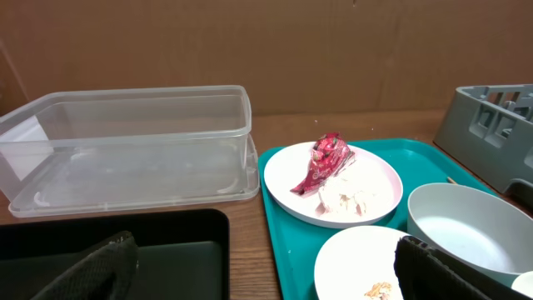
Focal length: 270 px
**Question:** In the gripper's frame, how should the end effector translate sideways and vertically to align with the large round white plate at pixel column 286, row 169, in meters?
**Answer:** right: 0.028 meters, down: 0.134 meters

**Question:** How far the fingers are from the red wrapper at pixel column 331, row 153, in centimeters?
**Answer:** roughly 32.6 centimeters

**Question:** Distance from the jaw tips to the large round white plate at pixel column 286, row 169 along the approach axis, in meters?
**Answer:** roughly 0.286 meters

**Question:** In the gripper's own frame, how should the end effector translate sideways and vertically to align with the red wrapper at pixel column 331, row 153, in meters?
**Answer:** right: 0.096 meters, down: 0.110 meters

